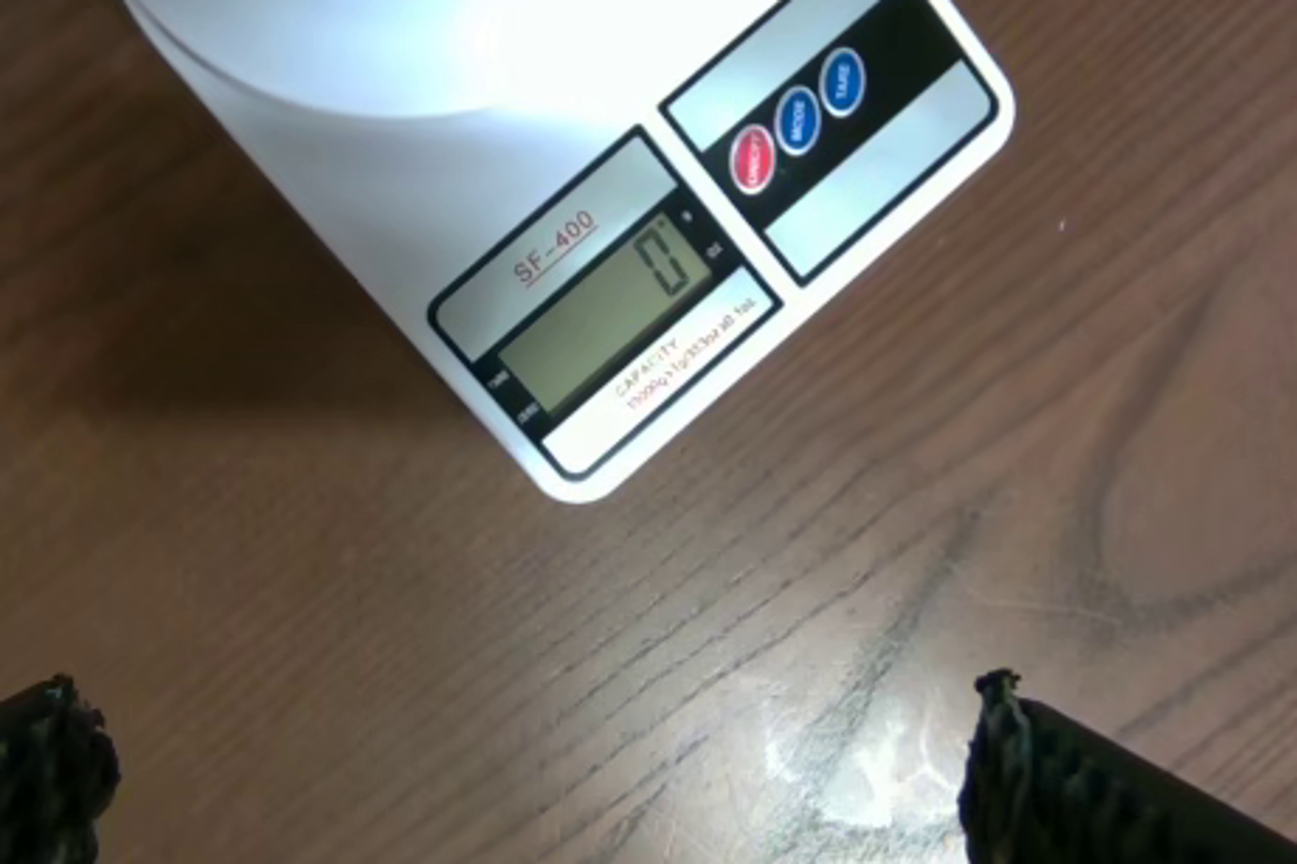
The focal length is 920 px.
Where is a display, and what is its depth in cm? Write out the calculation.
Pixel: (645, 280)
Endpoints: (523, 382), (687, 245)
Span in the image = √((687 − 523)² + (382 − 245)²) = 214 px
True span ≈ 5.1 cm
Depth = focal length × true span ÷ span in the image = 920 × 5.1 ÷ 214 = 21.9 cm
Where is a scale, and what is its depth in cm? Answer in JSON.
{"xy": [609, 125], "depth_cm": 21.3}
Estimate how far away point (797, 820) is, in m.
0.237
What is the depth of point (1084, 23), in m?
0.239
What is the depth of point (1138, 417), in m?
0.239
